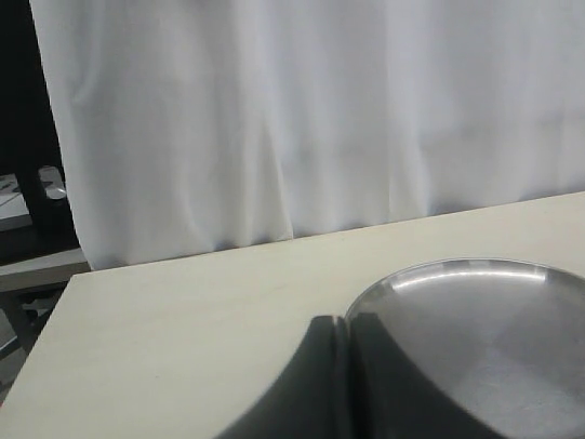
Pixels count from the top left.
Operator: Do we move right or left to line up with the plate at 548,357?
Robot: right
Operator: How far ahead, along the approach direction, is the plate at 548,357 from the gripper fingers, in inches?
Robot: 10.4 inches
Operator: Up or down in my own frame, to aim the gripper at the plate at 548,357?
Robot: down
